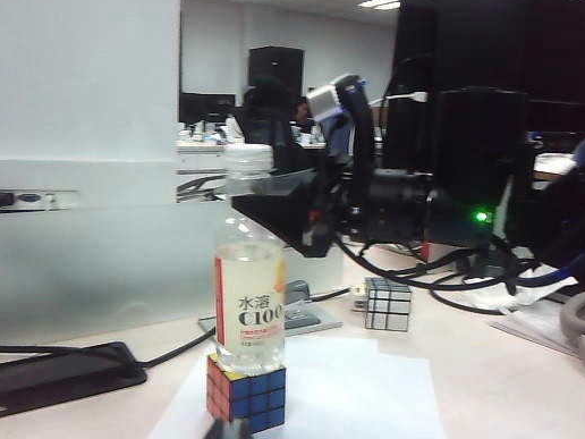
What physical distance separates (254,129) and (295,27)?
3981 mm

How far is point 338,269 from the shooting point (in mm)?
848

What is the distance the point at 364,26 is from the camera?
5878mm

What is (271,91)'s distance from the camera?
2.35 meters

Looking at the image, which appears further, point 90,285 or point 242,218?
point 90,285

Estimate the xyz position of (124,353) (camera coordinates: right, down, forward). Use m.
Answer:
(-0.198, 0.158, 0.602)

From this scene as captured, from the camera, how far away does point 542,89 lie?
1.18 meters

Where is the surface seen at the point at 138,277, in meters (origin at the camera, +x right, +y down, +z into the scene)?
(-0.203, 0.077, 0.676)

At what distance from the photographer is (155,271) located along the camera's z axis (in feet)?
2.25

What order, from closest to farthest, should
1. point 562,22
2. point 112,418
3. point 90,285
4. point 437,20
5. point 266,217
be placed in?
1. point 266,217
2. point 112,418
3. point 90,285
4. point 437,20
5. point 562,22

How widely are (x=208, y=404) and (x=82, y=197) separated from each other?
15.61 inches

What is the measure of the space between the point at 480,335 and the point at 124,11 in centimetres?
66.7

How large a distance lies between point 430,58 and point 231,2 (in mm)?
5231

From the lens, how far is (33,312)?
618 millimetres

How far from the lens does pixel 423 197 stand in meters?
0.38

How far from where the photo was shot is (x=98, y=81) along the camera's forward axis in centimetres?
73.1

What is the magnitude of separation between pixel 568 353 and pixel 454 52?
0.63 meters

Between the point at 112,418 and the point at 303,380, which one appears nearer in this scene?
the point at 112,418

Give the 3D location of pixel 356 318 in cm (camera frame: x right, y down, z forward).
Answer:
(9.2, 14.2, 74.3)

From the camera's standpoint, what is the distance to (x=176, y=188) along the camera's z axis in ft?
2.68

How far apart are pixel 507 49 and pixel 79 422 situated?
1.05 m

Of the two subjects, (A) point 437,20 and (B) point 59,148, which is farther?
(A) point 437,20

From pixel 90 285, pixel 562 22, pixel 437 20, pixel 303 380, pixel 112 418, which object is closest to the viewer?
pixel 112 418
